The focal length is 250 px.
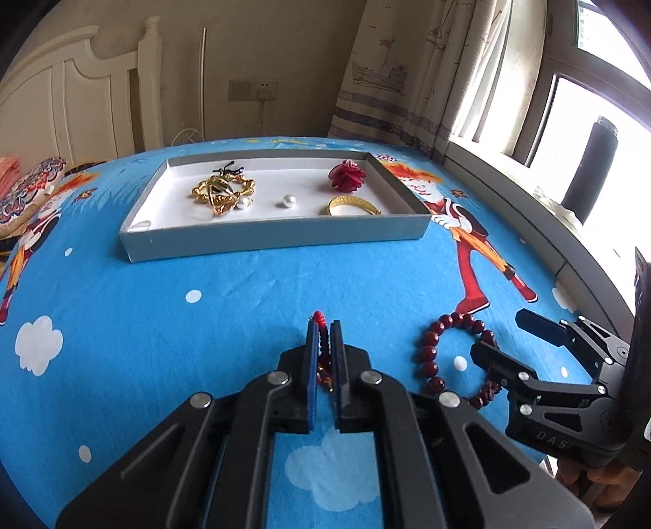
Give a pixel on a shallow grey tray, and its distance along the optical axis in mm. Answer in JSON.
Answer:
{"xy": [276, 238], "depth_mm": 203}

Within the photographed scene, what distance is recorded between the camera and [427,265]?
0.227 meters

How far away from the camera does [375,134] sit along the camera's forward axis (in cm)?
64.1

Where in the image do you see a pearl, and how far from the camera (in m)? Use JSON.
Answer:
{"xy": [289, 201], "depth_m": 0.251}

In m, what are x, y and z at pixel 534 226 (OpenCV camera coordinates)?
(0.338, -0.066, 0.294)

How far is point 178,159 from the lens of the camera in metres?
0.271

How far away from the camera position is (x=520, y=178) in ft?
1.201

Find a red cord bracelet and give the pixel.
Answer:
(323, 354)

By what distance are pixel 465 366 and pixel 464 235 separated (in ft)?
0.606

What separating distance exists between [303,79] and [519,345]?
3.251 ft

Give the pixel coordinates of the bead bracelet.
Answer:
[427,350]

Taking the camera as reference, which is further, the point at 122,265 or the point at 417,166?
the point at 417,166

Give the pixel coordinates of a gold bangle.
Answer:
[355,202]

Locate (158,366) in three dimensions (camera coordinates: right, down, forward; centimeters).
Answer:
(-10.5, 6.2, 12.4)

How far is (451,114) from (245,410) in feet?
1.872

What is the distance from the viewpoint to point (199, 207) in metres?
0.239

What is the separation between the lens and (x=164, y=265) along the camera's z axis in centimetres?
18.0

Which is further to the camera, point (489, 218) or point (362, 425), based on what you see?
point (489, 218)

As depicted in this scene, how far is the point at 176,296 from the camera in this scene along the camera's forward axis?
0.533 feet

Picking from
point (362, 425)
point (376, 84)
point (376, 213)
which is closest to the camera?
point (362, 425)

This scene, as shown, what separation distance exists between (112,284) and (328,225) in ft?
0.641

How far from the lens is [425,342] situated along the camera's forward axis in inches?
6.41
